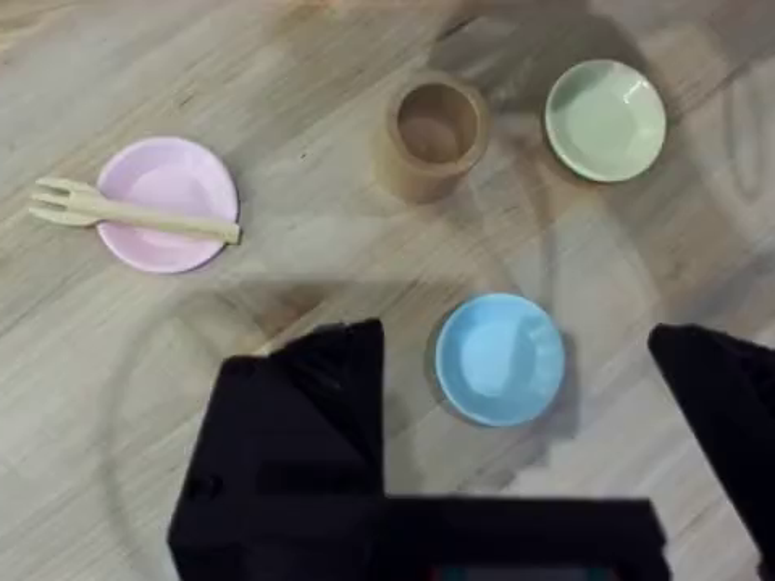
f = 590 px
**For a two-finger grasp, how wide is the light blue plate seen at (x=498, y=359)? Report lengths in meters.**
0.080 m

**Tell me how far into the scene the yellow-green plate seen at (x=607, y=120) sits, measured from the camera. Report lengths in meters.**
0.381 m

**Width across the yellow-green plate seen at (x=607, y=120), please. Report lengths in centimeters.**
8.1 cm

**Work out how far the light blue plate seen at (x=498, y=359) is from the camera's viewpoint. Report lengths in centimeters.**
35.8 cm

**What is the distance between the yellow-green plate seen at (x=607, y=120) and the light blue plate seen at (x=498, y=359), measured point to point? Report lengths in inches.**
6.7 in

